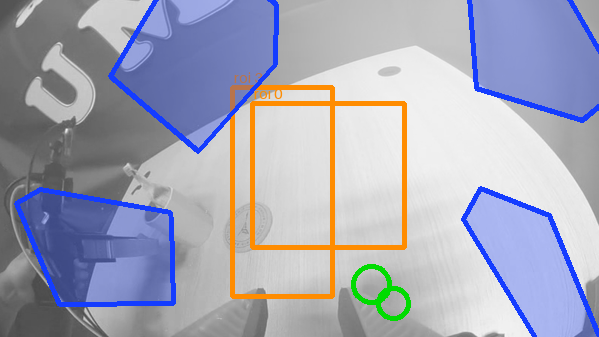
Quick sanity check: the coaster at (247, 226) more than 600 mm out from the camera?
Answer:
No
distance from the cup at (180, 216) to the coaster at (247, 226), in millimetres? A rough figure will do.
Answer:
Approx. 109 mm
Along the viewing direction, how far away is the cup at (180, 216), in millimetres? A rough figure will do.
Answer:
Approx. 332 mm
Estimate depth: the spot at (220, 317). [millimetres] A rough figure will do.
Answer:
Approx. 100 mm
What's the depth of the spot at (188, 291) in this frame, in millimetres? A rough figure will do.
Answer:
Approx. 302 mm
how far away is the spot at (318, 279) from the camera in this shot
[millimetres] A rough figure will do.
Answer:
Approx. 237 mm
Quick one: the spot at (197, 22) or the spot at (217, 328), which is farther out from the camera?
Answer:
The spot at (197, 22)
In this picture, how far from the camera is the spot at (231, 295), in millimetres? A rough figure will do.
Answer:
Approx. 267 mm
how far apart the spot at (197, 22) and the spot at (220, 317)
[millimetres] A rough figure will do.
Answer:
Approx. 623 mm
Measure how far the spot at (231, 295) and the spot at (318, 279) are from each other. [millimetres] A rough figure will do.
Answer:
Approx. 126 mm
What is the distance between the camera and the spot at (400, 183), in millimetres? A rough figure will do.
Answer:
Approx. 275 mm
